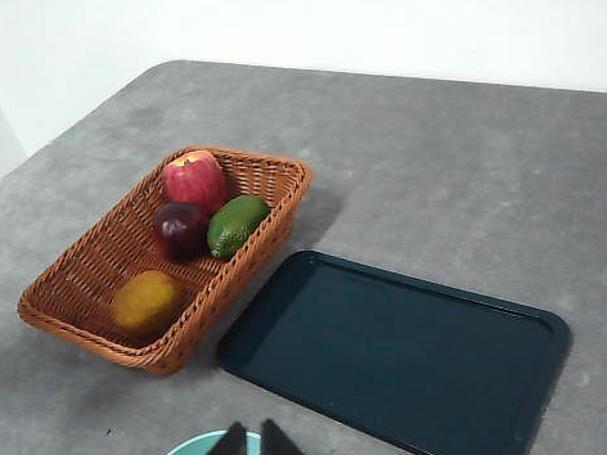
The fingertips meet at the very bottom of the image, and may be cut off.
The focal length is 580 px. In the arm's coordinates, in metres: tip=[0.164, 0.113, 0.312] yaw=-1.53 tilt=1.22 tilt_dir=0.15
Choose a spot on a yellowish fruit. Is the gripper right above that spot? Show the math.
Yellowish fruit: pixel (147, 302)
Where the gripper would land: below the picture
Offset right in the picture ≈ -0.162 m
Offset up in the picture ≈ 0.327 m
Picture right, in the arm's axes = (cos(yaw), sin(yaw)) = (cos(-1.53), sin(-1.53)) = (0.041, -0.999)
Picture up, in the arm's axes = (-sin(yaw), cos(yaw)) = (0.999, 0.041)
Move = offset right × picture right + offset up × picture up = -0.162 × (0.041, -0.999) + 0.327 × (0.999, 0.041) = (0.320, 0.175) m
Target = tip + move = (0.164, 0.113) + (0.320, 0.175) = (0.484, 0.288) m
Length of the move = √(0.320² + 0.175²) = 0.365 m
Lined up (within 0.02 m)? 0.365 ≥ 0.02, so no
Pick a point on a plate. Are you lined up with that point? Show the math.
Plate: pixel (395, 359)
Where the gripper would land: below the picture
Offset right in the picture ≈ 0.050 m
Offset up in the picture ≈ 0.258 m
Picture right, in the arm's axes = (cos(yaw), sin(yaw)) = (cos(-1.53), sin(-1.53)) = (0.041, -0.999)
Picture up, in the arm's axes = (-sin(yaw), cos(yaw)) = (0.999, 0.041)
Move = offset right × picture right + offset up × picture up = 0.050 × (0.041, -0.999) + 0.258 × (0.999, 0.041) = (0.260, -0.039) m
Target = tip + move = (0.164, 0.113) + (0.260, -0.039) = (0.424, 0.074) m
Length of the move = √(0.260² + (-0.039)²) = 0.263 m
Lined up (within 0.02 m)? 0.263 ≥ 0.02, so no
